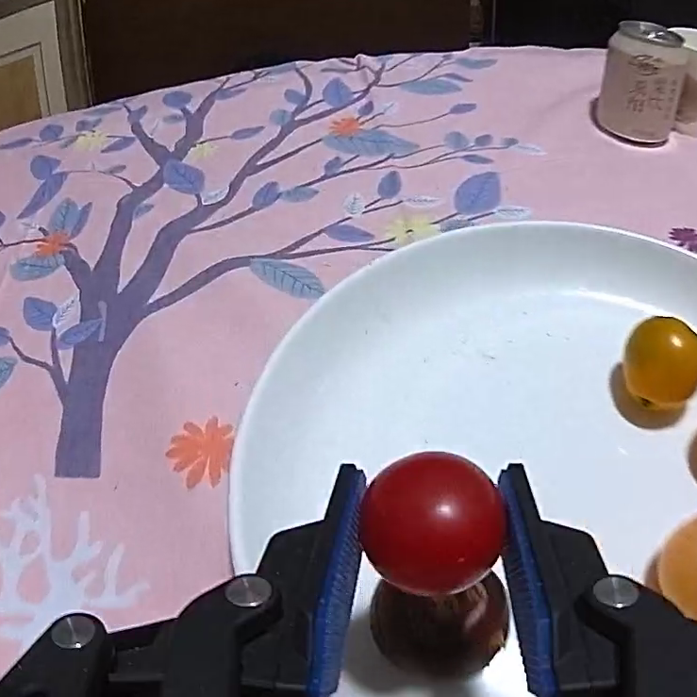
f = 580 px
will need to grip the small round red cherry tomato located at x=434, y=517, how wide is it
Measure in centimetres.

approx. 2.7 centimetres

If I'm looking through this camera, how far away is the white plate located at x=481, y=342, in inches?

approx. 10.0 inches

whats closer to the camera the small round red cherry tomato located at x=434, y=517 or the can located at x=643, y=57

the small round red cherry tomato

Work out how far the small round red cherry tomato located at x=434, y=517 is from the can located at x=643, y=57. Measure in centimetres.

approx. 39.9 centimetres

